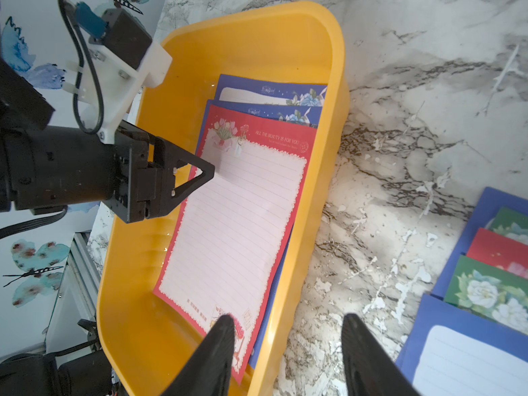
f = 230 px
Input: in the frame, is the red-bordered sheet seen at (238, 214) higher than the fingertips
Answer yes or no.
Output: yes
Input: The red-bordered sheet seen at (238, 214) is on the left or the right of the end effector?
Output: left
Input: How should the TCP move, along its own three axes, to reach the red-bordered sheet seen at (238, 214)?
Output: 0.051 m to the left, 0.040 m down and 0.159 m forward
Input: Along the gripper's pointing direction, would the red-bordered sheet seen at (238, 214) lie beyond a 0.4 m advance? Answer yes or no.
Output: no
